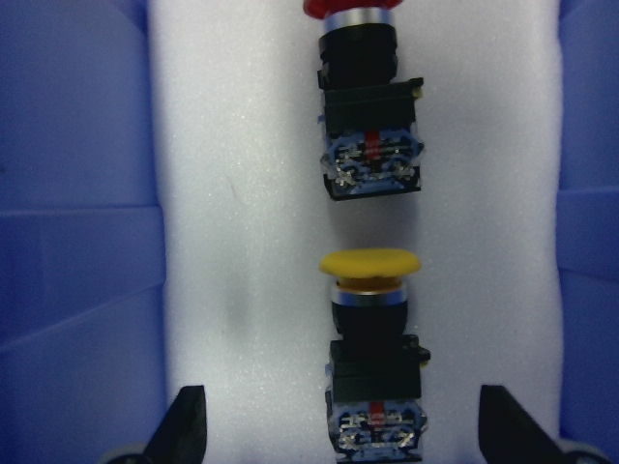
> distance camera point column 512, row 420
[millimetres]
Point column 512, row 420 is at a depth of 122 millimetres.
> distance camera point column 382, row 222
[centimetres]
The range from the camera to point column 382, row 222 is 19.2 centimetres.
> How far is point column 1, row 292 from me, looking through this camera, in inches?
The camera is separated from point column 1, row 292 by 3.9 inches.
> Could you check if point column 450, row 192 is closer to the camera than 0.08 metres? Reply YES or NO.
NO.
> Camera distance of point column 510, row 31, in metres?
The estimated depth of point column 510, row 31 from the camera is 0.187 metres.
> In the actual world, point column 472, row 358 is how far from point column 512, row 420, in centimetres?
From point column 472, row 358 to point column 512, row 420 it is 7.4 centimetres.
